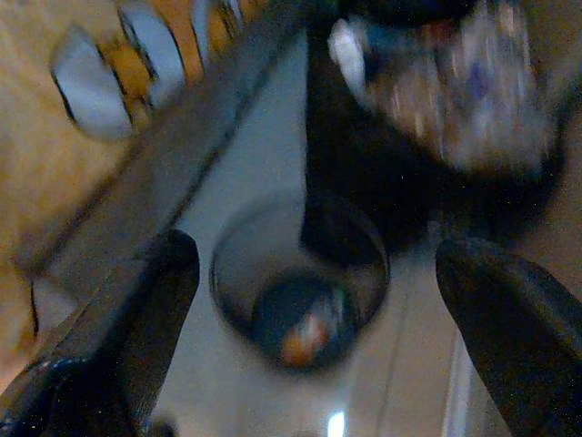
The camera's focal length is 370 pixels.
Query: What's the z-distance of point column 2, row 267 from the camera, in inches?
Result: 15.8 in
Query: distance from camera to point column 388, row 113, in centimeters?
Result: 56.0 cm
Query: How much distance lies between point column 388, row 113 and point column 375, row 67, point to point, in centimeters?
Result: 17.6 cm
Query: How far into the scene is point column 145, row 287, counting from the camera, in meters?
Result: 0.070 m
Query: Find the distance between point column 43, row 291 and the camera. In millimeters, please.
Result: 451 mm
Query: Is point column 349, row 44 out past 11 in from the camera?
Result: Yes
